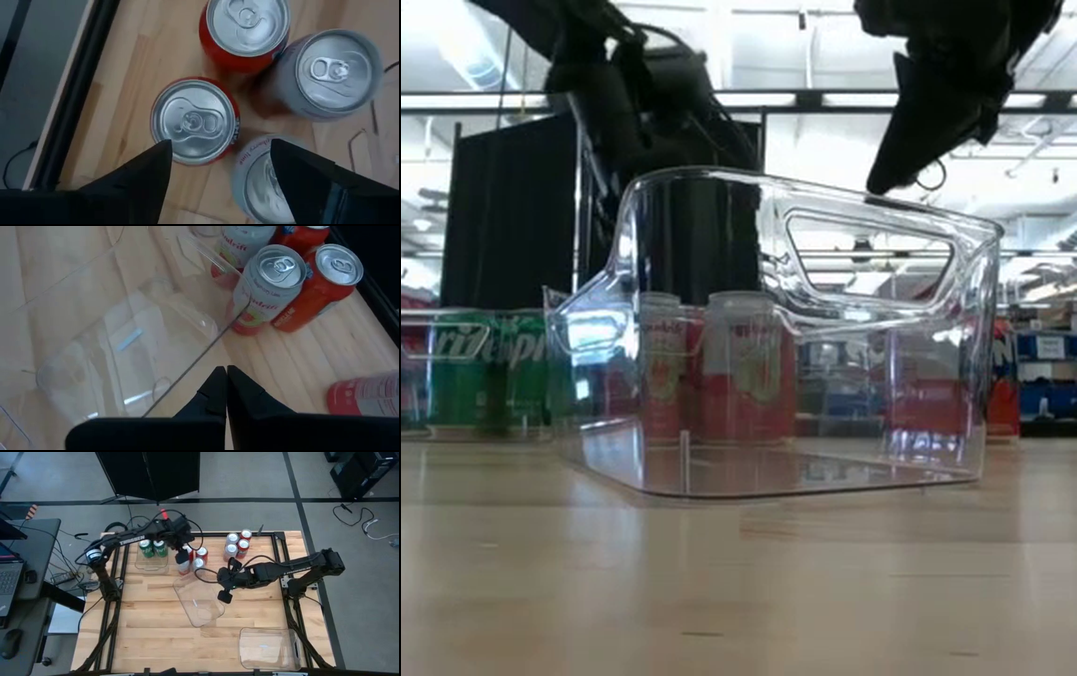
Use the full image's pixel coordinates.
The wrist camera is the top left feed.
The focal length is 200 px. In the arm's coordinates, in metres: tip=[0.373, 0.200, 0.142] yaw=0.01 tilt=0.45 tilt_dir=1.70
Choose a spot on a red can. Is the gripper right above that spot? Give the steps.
Red can: at (196, 120)
Spot straight below the gripper: (218, 146)
Error right in the picture ≈ -0.015 m
Error up in the picture ≈ 0.016 m
Picture right, in the arm's axes = (cos(yaw), sin(yaw)) = (cos(0.01), sin(0.01)) = (1.000, 0.010)
Picture up, in the arm's axes = (-sin(yaw), cos(yaw)) = (-0.010, 1.000)
Move = error right * picture right + error up * picture up = -0.015 * (1.000, 0.010) + 0.016 * (-0.010, 1.000) = (-0.015, 0.016) m
Goal = tip + move = (0.373, 0.200) + (-0.015, 0.016) = (0.358, 0.216) m
Length of the move = sqrt((-0.015)^2 + 0.016^2) = 0.022 m
Lined up (within 0.02 m)? 0.022 >= 0.02, so no
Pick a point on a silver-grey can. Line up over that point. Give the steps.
Silver-grey can: at (268, 180)
Spot straight below the gripper: (218, 146)
Error right in the picture ≈ 0.031 m
Error up in the picture ≈ -0.021 m
Picture right, in the arm's axes = (cos(yaw), sin(yaw)) = (cos(0.01), sin(0.01)) = (1.000, 0.010)
Picture up, in the arm's axes = (-sin(yaw), cos(yaw)) = (-0.010, 1.000)
Move = error right * picture right + error up * picture up = 0.031 * (1.000, 0.010) + (-0.021) * (-0.010, 1.000) = (0.031, -0.021) m
Goal = tip + move = (0.373, 0.200) + (0.031, -0.021) = (0.404, 0.179) m
Length of the move = sqrt(0.031^2 + (-0.021)^2) = 0.037 m
Already lined up (within 0.02 m)? 0.037 >= 0.02, so no
